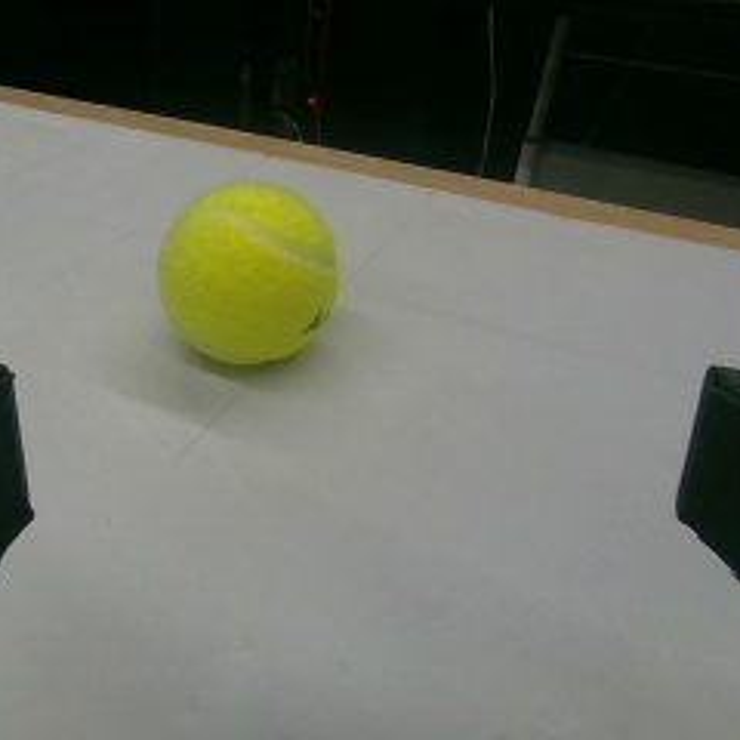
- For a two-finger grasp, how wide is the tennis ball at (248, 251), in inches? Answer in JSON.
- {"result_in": 2.4}
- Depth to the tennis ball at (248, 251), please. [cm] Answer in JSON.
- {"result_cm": 21.8}
